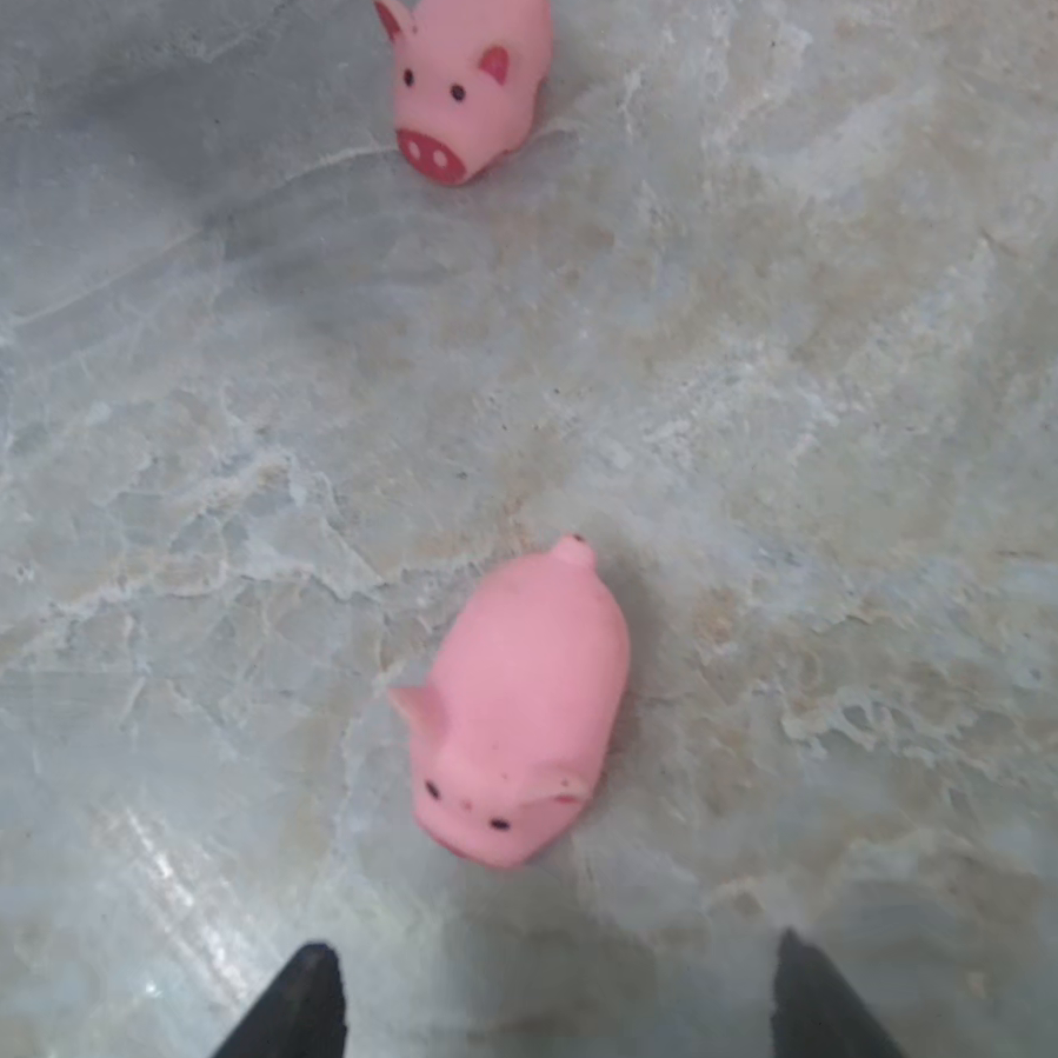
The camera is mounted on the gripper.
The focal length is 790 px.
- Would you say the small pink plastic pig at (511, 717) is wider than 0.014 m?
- Yes.
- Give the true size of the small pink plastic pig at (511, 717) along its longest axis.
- 0.044 m.
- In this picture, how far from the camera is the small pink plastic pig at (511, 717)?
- It's about 0.118 m away.
